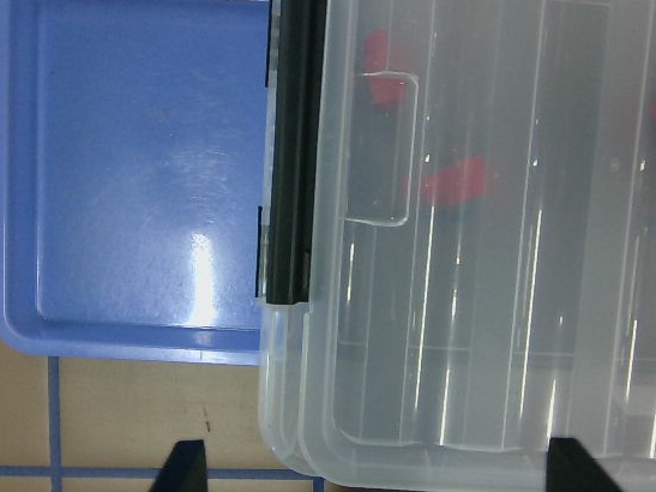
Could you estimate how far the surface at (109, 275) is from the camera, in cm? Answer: Approx. 49.1 centimeters
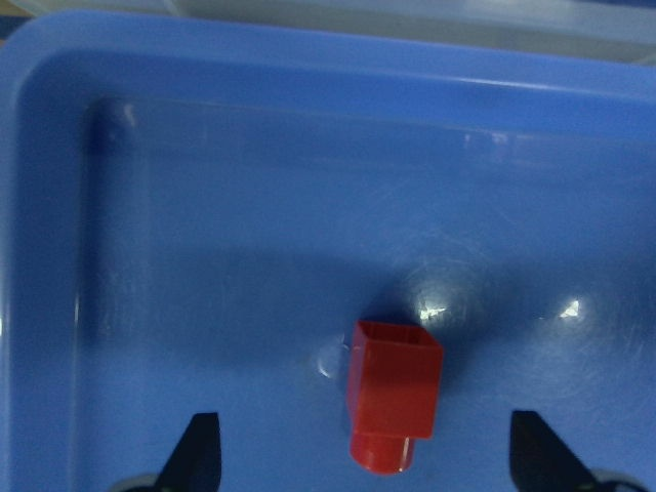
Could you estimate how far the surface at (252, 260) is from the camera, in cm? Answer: Approx. 21.0 centimeters
